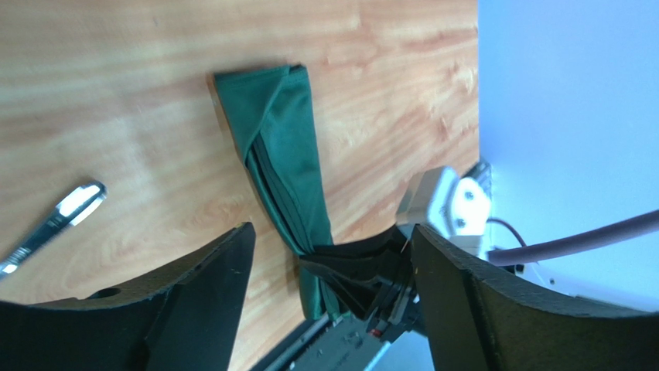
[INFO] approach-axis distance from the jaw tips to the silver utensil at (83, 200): 44 millimetres
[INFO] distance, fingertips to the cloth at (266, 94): 159 millimetres
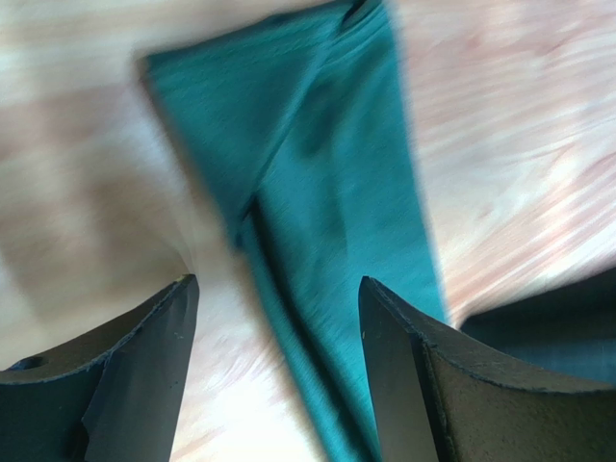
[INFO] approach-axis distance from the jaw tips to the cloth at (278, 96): 52 millimetres
